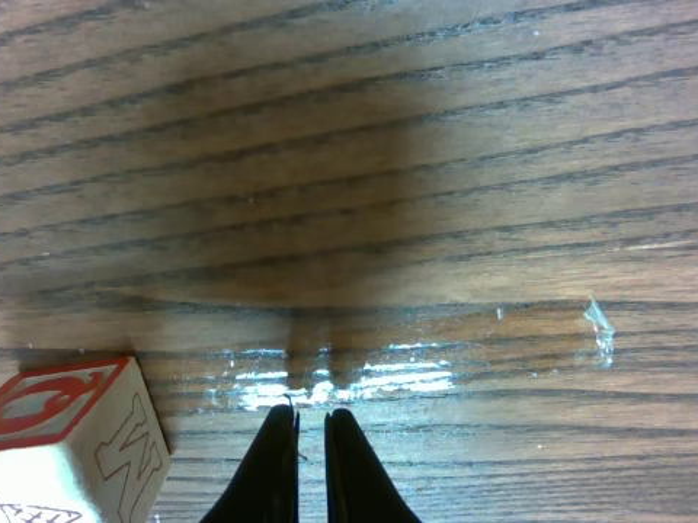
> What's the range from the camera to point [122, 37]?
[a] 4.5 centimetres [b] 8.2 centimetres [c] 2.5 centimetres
b
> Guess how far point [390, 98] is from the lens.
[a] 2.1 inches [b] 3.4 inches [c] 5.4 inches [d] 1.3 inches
b
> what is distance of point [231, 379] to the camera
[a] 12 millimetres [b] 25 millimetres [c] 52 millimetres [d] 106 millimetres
d
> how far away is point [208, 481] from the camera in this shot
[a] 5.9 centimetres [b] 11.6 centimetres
b
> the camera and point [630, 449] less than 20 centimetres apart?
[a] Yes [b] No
a
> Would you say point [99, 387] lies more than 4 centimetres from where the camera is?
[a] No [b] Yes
b
